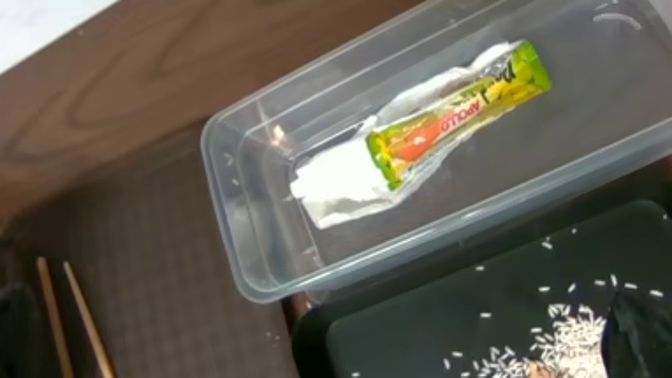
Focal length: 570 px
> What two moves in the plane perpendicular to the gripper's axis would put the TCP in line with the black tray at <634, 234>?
right 8.0 in and down 5.6 in
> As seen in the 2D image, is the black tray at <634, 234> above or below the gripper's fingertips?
above
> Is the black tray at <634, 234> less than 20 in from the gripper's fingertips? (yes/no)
yes
